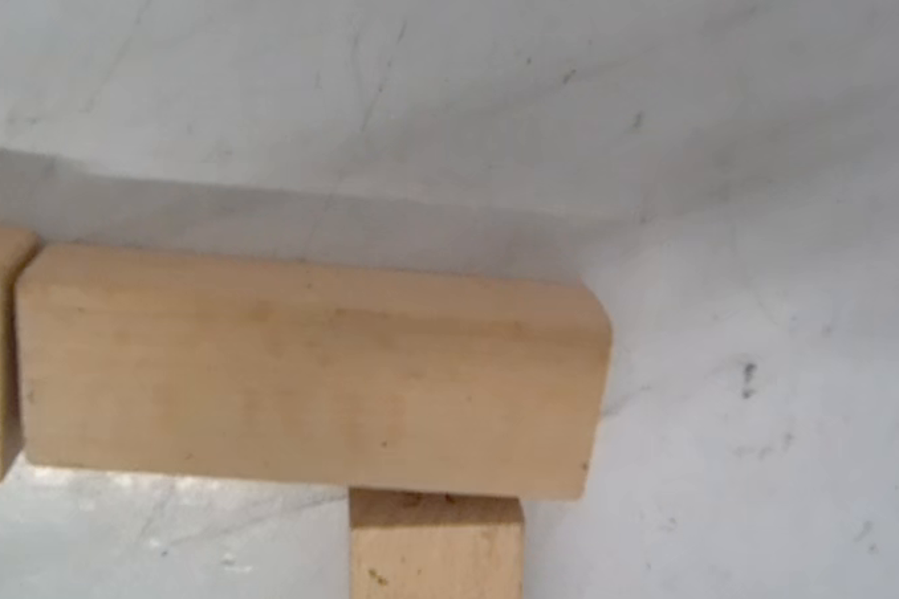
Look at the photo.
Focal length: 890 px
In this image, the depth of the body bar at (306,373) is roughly 0.115m.
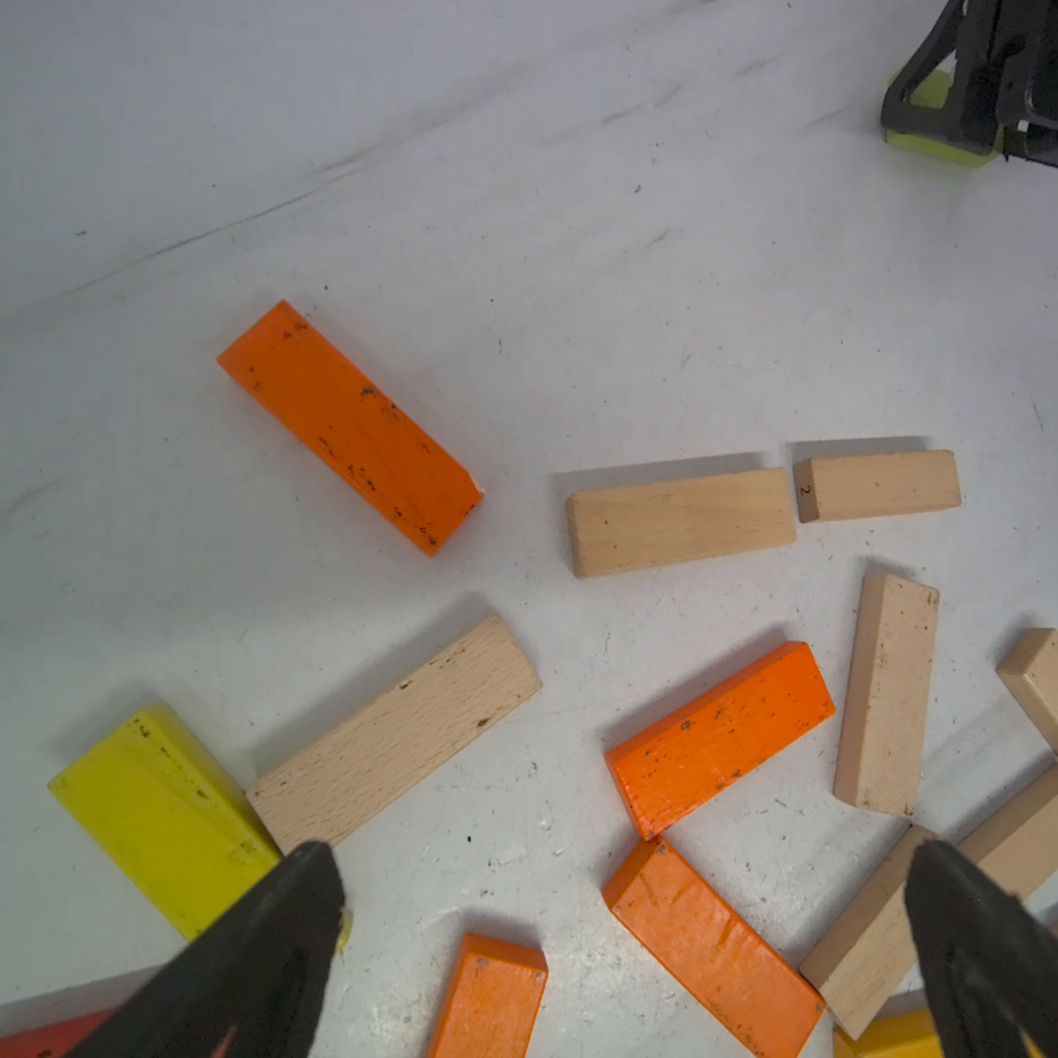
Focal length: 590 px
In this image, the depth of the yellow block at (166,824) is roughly 0.170m.
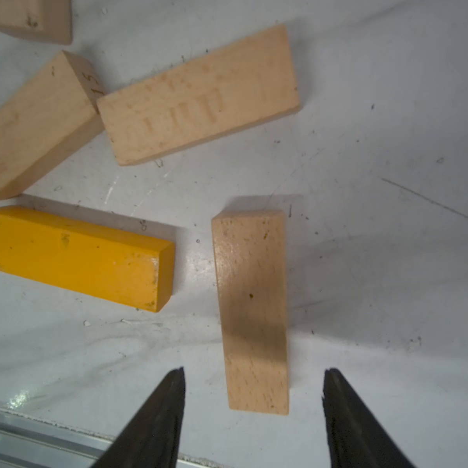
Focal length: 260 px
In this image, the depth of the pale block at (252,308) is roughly 0.110m.
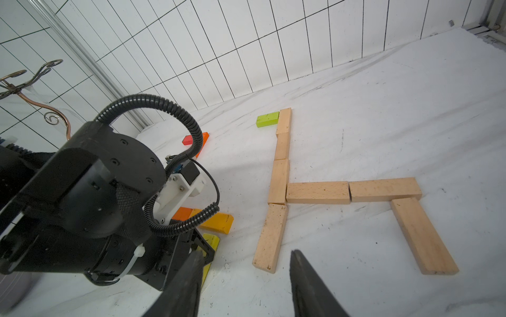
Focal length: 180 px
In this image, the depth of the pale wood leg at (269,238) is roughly 0.255m.
